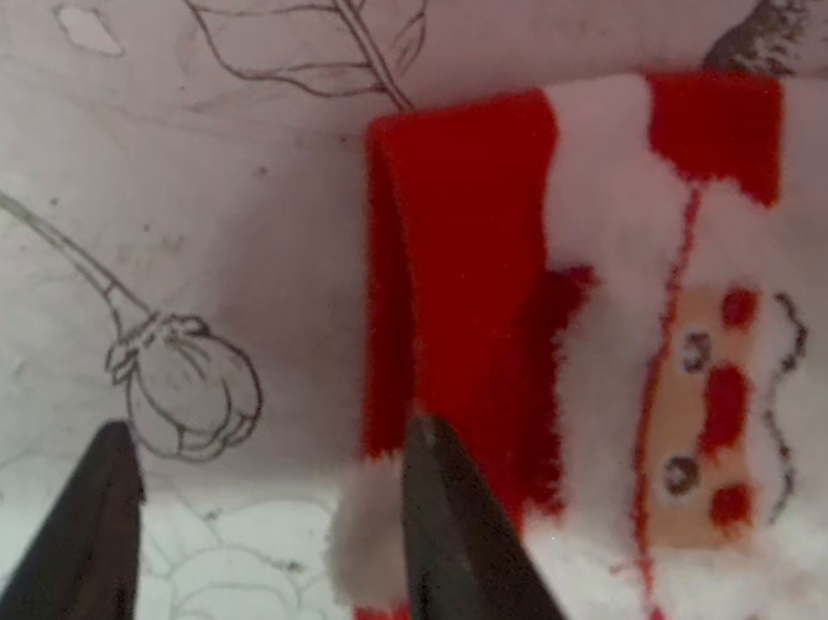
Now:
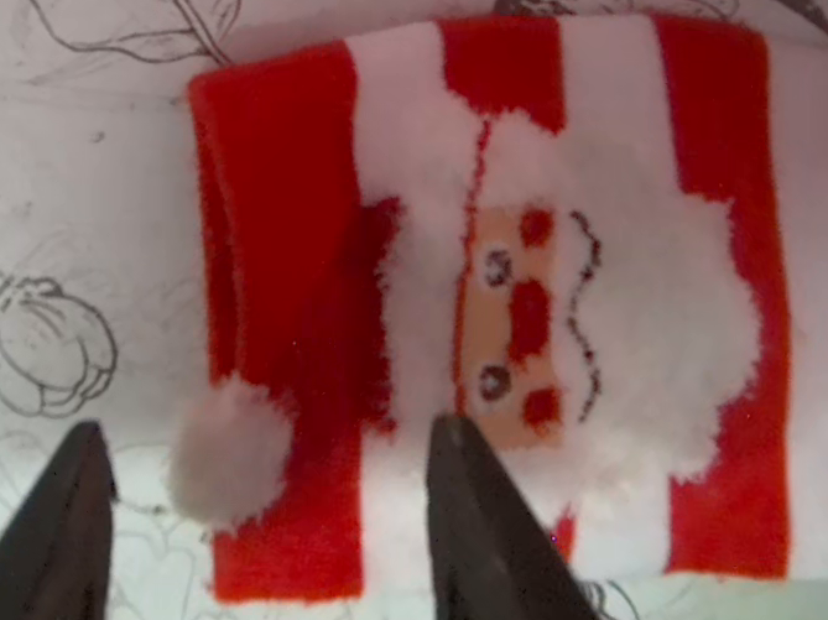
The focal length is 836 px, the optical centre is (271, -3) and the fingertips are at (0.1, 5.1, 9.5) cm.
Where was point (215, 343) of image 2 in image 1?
[374, 402]
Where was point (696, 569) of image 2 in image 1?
out of view
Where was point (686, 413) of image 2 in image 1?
out of view
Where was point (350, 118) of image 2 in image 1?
[544, 175]
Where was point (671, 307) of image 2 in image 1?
out of view
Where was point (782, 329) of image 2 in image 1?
out of view
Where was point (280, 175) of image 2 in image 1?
[461, 230]
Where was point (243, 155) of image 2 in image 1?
[424, 206]
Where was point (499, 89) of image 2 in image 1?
[710, 154]
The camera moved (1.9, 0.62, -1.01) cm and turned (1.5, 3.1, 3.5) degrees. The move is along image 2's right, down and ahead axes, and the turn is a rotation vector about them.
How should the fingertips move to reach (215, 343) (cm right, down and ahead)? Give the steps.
Same point in image 1: (374, 402)
Lens distortion: small
Corrected for the turn = (374, 402) rotated by (-1.5, -3.1, -3.5) degrees = (355, 421)
Shift in x = 355 − 215 = 140 px
Pixels from centre = 355 − 271 = 84 px
Depth = (focal length × move right − pixels from centre × move ahead) ÷ shift = (836 × 1.9 − 84 × (-1.01)) ÷ 140 = (1588.4 − (-84.84)) ÷ 140 = 1673.24 ÷ 140 = 12.0 cm
Right of the camera ≈ -0.8 cm
Down from the camera ≈ 4.6 cm
From the fingertips = (right, down, depth) − fingertips = (-0.8, 4.6, 12.0) − (0.1, 5.1, 9.5) = (-0.9, -0.5, 2.5) cm
Between the fingers? no
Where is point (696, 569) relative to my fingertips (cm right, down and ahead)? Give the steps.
Same point in image 1: out of view, so can't triangulate
Estimated depth ≈ 12.8 cm
Right of the camera ≈ 6.5 cm
Down from the camera ≈ 8.2 cm
From the fingertips = (right, down, depth) − fingertips = (6.5, 8.2, 12.8) − (0.1, 5.1, 9.5) = (6.4, 3.1, 3.3) cm
Between the fingers? no
